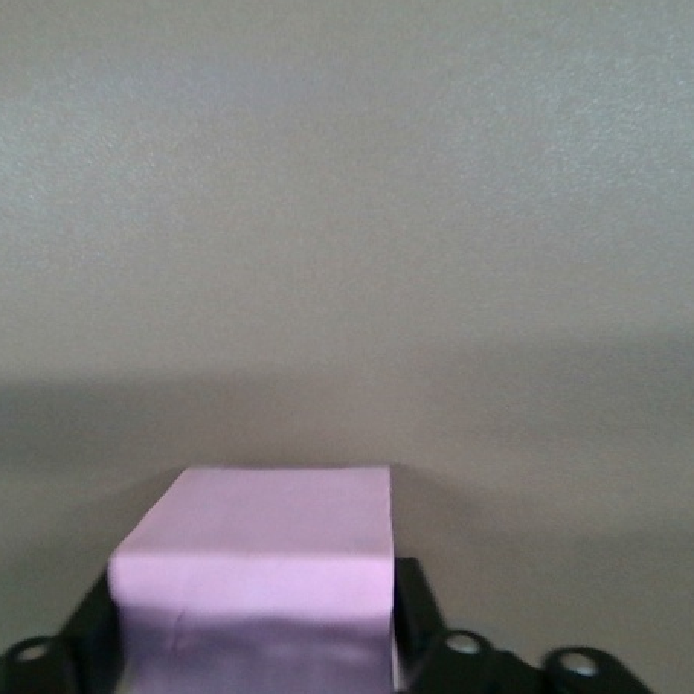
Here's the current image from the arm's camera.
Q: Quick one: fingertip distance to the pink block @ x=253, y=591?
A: 1.5 inches.
